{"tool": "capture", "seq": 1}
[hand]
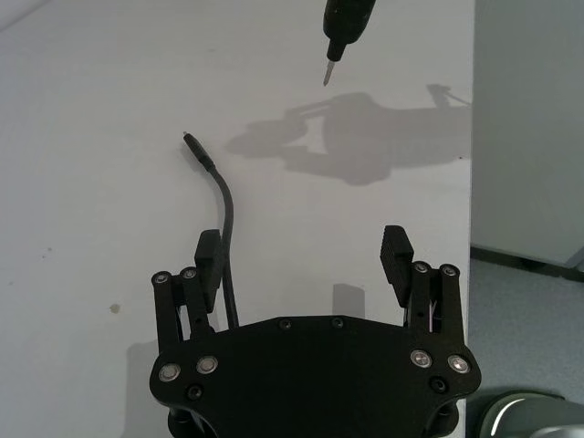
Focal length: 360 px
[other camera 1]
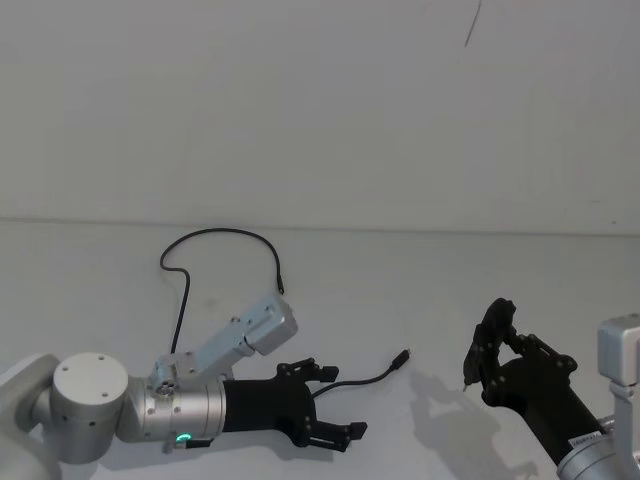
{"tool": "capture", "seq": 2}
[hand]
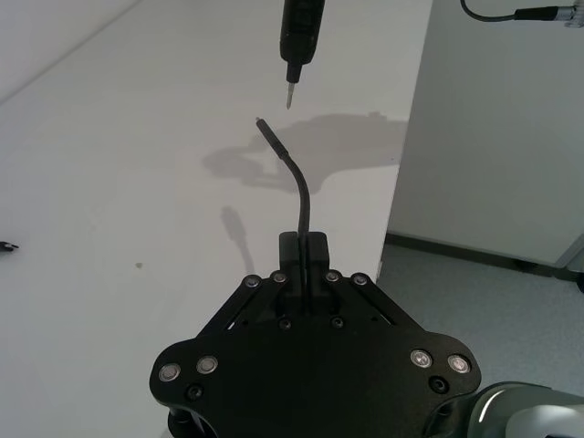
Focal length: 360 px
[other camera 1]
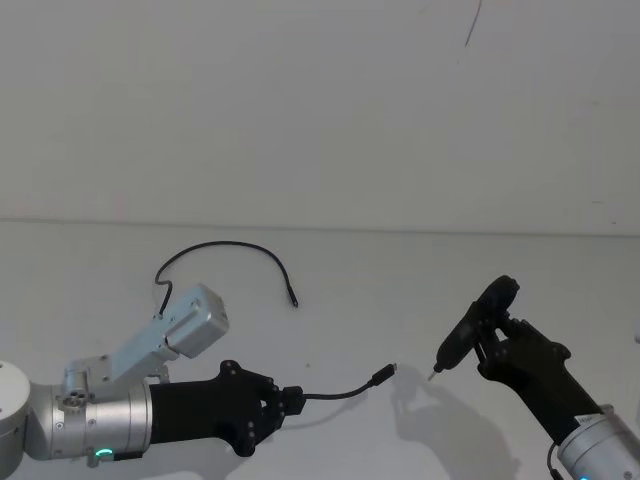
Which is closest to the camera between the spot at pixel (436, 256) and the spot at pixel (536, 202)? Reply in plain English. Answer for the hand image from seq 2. Weighing the spot at pixel (436, 256) against the spot at pixel (536, 202) for camera distance, the nearer is the spot at pixel (536, 202).
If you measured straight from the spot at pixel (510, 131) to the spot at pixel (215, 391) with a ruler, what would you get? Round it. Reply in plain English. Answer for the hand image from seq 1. The vector from the spot at pixel (510, 131) to the spot at pixel (215, 391) has a length of 36 inches.
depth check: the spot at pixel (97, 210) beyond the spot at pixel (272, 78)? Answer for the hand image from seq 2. no
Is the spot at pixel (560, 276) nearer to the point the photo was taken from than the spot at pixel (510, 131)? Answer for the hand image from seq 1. no
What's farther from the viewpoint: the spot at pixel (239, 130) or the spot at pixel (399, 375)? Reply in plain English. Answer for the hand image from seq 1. Depth comparison of the spot at pixel (239, 130) and the spot at pixel (399, 375): the farther is the spot at pixel (239, 130).
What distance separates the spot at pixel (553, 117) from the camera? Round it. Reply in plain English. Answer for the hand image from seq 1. The z-distance from the camera to the spot at pixel (553, 117) is 29 inches.
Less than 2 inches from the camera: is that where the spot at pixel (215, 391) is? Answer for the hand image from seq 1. no
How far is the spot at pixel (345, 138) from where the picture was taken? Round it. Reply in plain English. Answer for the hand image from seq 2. Judging by eye, the spot at pixel (345, 138) is 14 inches from the camera.
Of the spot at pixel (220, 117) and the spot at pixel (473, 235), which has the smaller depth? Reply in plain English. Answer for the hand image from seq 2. Of the two, the spot at pixel (220, 117) and the spot at pixel (473, 235), the one nearest the camera is the spot at pixel (220, 117).
